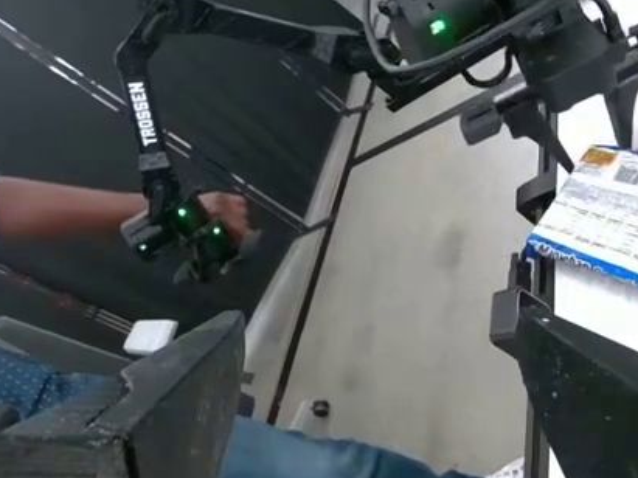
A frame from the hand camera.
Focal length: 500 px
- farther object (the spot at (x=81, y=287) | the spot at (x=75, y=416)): spot at (x=81, y=287)
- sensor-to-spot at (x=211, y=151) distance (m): 2.47
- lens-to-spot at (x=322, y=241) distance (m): 2.48
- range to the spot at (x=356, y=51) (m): 0.71
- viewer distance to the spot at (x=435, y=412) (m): 1.43
